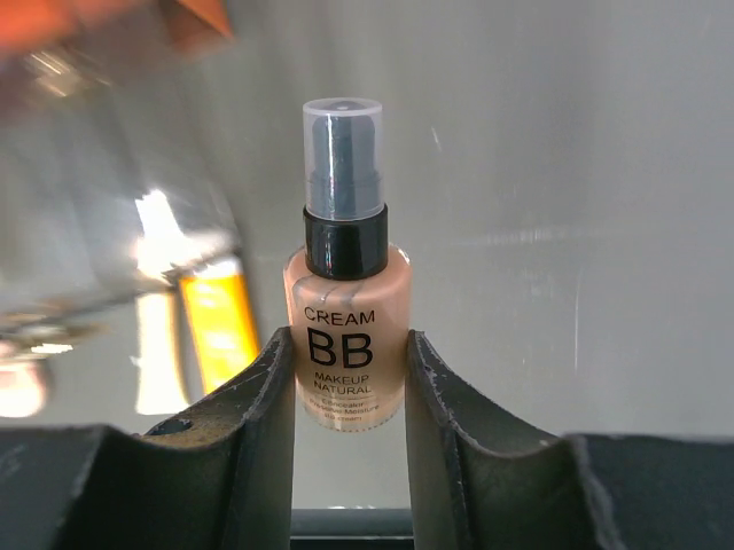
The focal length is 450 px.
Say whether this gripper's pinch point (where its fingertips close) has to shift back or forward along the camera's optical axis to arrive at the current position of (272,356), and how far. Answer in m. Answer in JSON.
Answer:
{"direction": "back", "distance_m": 0.034}

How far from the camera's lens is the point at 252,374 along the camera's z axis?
102 mm

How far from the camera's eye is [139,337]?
303 mm

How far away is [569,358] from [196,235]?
0.778ft

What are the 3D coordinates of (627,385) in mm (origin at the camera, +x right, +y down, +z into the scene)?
(158, 65, 270)

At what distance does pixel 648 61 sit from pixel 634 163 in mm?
51

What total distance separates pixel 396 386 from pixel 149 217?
0.22 meters

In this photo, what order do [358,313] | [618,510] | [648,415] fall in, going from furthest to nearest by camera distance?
[648,415], [358,313], [618,510]

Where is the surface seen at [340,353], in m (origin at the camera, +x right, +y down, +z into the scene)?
(-0.007, 0.021, 0.125)

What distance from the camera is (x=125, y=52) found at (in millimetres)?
242

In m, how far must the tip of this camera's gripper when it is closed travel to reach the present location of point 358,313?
0.03

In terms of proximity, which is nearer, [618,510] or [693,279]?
[618,510]

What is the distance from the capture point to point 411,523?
313mm

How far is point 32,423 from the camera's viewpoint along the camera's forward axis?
0.33 m

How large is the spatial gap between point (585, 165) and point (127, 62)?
26.4 centimetres

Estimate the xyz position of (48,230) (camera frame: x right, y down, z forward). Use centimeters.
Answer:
(-21.0, -3.2, 29.3)

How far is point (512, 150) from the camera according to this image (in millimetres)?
248

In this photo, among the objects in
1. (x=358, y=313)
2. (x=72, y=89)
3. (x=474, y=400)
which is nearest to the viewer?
(x=474, y=400)

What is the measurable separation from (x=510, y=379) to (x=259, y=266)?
17.1 cm

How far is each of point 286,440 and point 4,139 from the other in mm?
306

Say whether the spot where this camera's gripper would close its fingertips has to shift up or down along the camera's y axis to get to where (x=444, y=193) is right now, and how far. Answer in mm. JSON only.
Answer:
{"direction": "up", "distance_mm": 69}

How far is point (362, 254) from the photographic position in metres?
0.12

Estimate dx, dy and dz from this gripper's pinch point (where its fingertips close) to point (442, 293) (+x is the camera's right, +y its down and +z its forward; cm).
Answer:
(4.9, -1.1, 12.2)

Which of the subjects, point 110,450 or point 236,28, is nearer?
point 110,450

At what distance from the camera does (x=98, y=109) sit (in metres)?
0.27

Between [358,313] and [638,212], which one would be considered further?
[638,212]

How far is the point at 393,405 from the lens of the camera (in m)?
0.14
